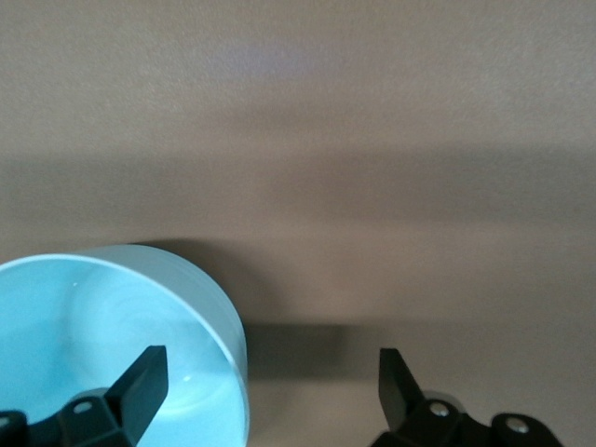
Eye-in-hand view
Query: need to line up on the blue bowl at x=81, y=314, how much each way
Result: 0.095 m to the left, 0.015 m up
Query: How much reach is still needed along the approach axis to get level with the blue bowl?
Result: around 0.012 m
